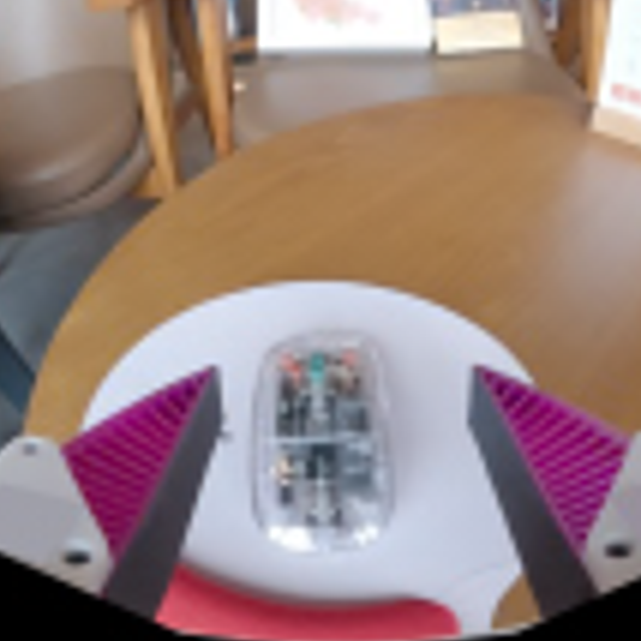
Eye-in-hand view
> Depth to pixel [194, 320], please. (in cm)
about 30.6 centimeters
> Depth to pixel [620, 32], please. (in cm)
about 34.4 centimeters
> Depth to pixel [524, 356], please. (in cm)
about 27.3 centimeters
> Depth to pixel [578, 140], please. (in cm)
about 40.2 centimeters
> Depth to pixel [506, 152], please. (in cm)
about 39.9 centimeters
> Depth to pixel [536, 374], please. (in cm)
about 26.4 centimeters
